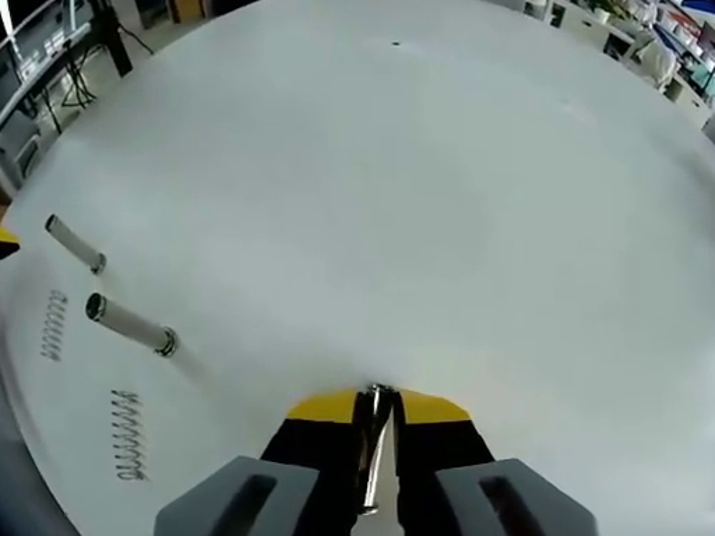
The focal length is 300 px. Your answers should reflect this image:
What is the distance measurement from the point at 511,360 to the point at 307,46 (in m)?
0.39

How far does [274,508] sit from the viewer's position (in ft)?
0.14

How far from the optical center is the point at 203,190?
18.2 centimetres

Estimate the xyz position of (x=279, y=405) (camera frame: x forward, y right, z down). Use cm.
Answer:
(12.2, -3.6, 6.3)

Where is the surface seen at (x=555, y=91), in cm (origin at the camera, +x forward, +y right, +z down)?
(25.5, 24.1, -21.7)

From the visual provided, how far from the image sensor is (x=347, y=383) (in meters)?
0.13

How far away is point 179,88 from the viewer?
26.8 centimetres

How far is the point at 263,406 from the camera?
122 millimetres

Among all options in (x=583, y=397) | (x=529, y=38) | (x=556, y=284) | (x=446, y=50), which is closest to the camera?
(x=583, y=397)

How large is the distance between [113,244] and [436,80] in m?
0.32

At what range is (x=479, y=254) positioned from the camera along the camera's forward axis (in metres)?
0.15

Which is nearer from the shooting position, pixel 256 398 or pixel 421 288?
pixel 256 398

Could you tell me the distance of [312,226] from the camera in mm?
165

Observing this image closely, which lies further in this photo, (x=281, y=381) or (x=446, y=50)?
(x=446, y=50)

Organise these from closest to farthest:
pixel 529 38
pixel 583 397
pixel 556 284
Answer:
pixel 583 397, pixel 556 284, pixel 529 38

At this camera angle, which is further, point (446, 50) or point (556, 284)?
point (446, 50)

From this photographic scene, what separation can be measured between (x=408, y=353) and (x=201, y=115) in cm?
27.3

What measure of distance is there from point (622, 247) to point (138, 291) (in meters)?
0.33

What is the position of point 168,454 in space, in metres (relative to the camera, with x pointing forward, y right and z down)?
(0.107, -0.099, 0.096)

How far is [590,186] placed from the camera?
0.18m

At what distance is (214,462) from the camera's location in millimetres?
108

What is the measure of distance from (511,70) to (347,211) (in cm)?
30.7

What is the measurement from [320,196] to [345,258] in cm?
4.6
